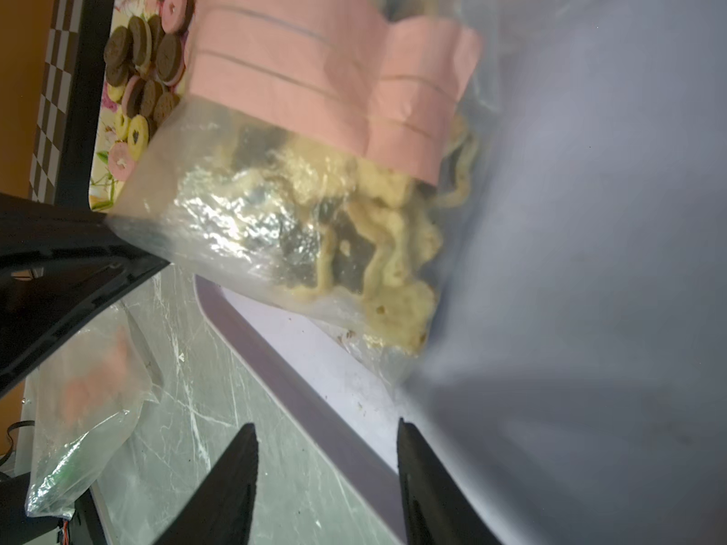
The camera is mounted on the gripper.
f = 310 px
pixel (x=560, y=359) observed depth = 9 centimetres
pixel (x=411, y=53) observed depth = 8 centimetres
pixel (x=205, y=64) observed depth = 8 centimetres
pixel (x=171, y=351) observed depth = 21 centimetres
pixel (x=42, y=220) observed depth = 8 centimetres
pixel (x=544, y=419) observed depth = 10 centimetres
